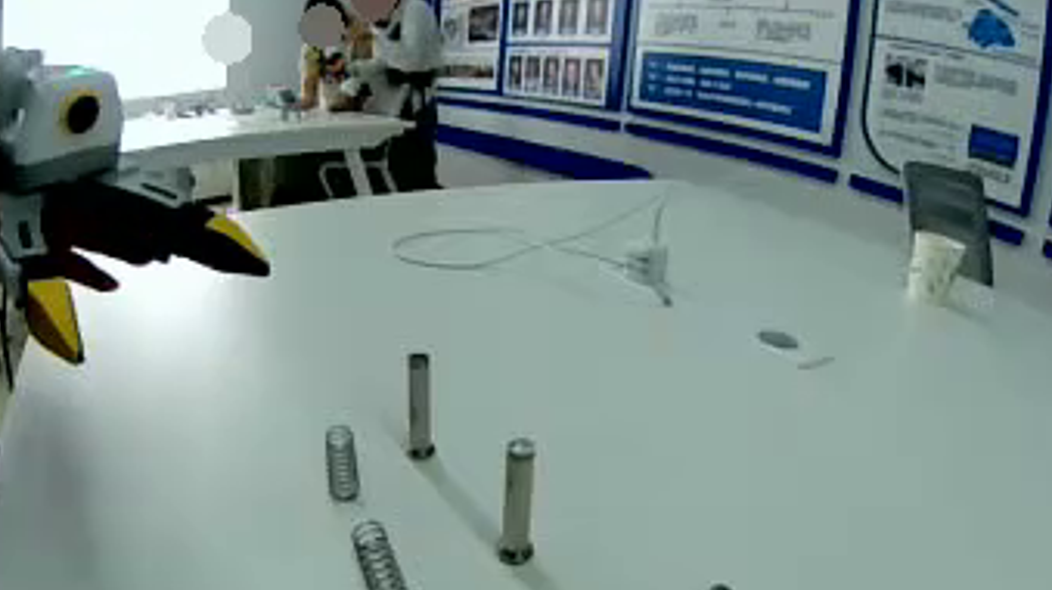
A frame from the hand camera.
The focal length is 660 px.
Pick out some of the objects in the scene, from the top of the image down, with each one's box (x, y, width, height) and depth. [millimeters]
1. white paper cup: [906, 233, 59, 71], 700 mm
2. white power adapter: [624, 239, 49, 65], 634 mm
3. metal spring: [326, 425, 34, 78], 334 mm
4. metal bolt: [497, 438, 40, 127], 280 mm

